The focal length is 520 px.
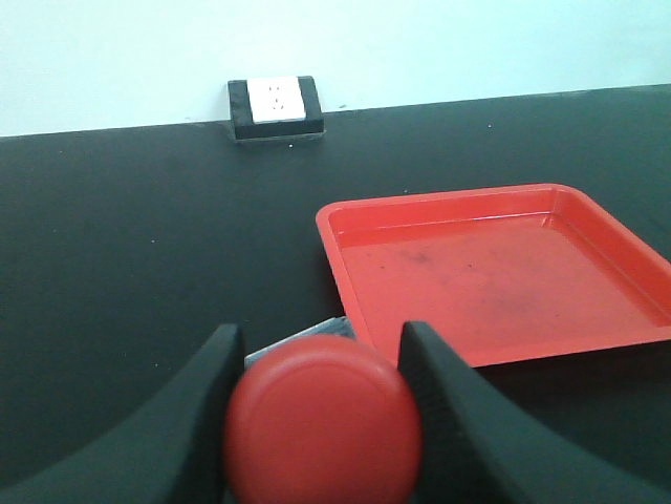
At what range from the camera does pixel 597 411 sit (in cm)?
40.8

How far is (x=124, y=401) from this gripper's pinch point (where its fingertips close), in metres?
0.348

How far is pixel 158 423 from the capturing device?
0.260 feet

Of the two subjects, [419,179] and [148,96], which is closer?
[419,179]

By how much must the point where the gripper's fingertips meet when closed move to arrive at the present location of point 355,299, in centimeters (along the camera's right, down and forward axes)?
(2.7, 3.2, 34.2)

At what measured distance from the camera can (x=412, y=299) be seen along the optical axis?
1.664 feet

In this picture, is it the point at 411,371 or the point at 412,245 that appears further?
the point at 412,245

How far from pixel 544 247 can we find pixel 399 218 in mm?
162

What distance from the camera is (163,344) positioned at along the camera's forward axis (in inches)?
18.23

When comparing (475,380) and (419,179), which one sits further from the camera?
(419,179)

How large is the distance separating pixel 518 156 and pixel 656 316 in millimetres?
351

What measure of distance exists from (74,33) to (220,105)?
9.31 inches

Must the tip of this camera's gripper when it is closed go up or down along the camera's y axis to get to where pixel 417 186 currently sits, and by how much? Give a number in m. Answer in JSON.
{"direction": "up", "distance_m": 0.089}

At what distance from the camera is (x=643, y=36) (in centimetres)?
100.9

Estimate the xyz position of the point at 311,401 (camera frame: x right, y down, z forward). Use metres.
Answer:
(-0.002, 0.030, 0.090)

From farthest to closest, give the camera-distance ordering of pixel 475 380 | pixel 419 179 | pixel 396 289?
1. pixel 419 179
2. pixel 396 289
3. pixel 475 380

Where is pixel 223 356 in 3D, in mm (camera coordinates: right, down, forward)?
(-20, 25, 102)

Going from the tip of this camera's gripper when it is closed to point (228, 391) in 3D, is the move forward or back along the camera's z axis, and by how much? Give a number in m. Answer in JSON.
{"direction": "back", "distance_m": 0.022}

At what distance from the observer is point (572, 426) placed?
397mm

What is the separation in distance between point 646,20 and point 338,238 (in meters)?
0.823

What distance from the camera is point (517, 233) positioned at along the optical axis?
60.8cm

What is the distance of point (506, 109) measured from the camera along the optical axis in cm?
94.8

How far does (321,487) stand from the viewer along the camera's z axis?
8.6 centimetres

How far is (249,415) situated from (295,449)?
0.040ft

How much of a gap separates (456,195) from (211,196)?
312 millimetres

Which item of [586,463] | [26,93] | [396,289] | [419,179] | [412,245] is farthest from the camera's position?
[26,93]

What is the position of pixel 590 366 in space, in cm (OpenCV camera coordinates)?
(22.4, 11.6, 44.5)
